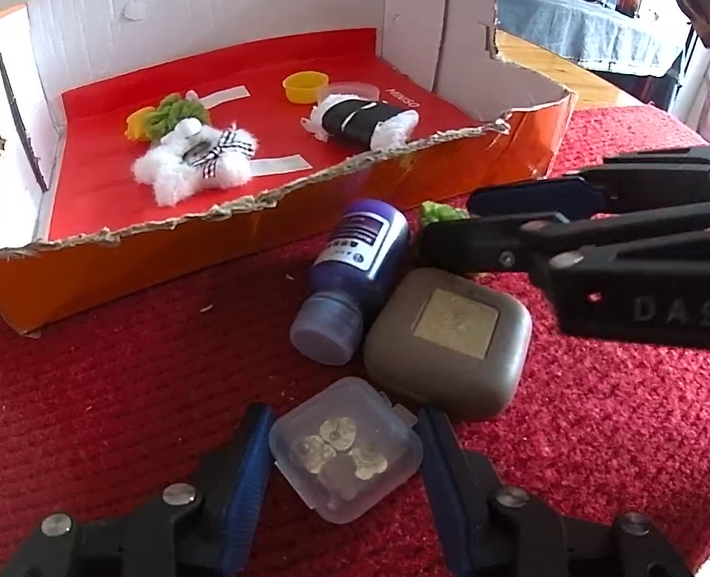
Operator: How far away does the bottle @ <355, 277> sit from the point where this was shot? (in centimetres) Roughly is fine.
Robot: Roughly 13 centimetres.
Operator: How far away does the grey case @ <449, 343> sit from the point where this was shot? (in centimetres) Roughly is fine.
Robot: Roughly 12 centimetres.
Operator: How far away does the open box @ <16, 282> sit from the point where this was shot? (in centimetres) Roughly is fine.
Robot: Roughly 11 centimetres.
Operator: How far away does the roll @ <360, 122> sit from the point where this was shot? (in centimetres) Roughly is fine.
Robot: Roughly 21 centimetres.
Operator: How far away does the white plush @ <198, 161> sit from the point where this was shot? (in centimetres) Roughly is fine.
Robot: Roughly 18 centimetres.
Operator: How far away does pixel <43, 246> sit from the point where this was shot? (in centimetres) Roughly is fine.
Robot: Roughly 11 centimetres.
